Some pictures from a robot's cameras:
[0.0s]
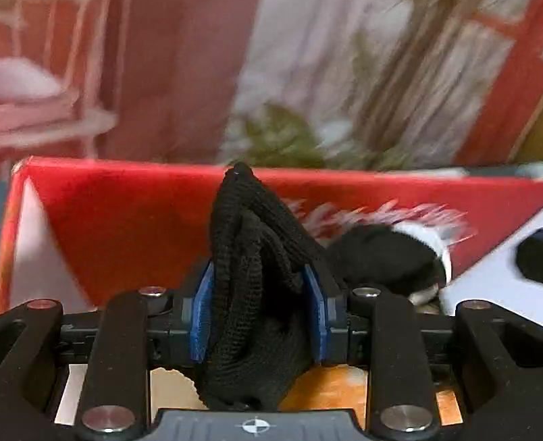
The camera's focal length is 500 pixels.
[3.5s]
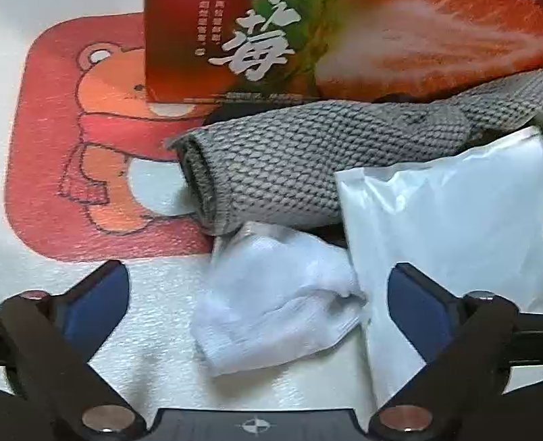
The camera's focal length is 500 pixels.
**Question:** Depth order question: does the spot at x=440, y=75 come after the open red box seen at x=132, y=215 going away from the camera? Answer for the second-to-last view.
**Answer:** yep

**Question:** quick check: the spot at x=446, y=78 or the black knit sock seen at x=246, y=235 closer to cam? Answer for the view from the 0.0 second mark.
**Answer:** black knit sock seen at x=246, y=235

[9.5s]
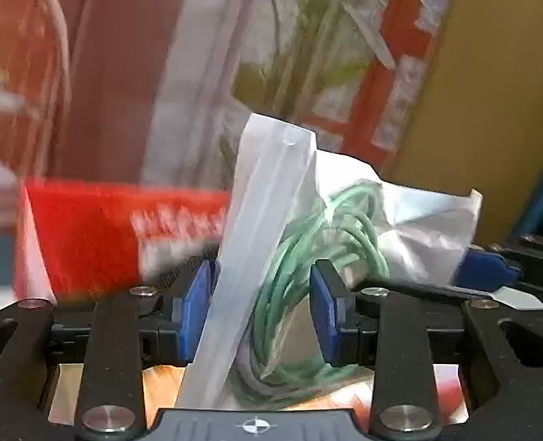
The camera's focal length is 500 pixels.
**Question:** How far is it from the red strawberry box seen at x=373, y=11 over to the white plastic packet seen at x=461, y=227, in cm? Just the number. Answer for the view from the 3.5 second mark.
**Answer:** 10.8

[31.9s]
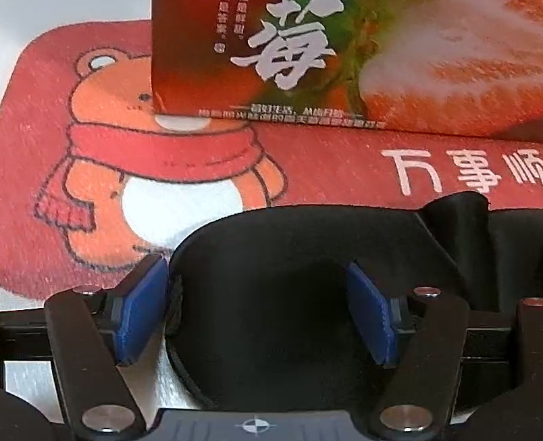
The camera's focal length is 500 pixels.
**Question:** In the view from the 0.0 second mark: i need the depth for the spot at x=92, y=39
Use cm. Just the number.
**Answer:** 34.4

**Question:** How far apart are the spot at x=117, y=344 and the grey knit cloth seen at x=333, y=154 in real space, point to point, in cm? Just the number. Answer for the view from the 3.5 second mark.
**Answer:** 11.5

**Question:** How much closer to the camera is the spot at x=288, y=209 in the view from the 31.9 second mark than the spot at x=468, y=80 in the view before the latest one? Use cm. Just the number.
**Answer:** 51.4

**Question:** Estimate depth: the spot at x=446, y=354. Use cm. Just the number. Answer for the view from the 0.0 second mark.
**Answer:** 9.8

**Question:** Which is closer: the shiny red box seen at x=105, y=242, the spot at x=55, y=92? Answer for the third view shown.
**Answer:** shiny red box seen at x=105, y=242

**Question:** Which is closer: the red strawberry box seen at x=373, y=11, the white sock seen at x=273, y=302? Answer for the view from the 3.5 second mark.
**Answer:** white sock

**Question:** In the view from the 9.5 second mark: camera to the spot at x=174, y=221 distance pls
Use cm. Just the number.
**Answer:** 39.8

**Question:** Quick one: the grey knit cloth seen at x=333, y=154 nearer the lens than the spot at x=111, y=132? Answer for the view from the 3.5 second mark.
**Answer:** yep

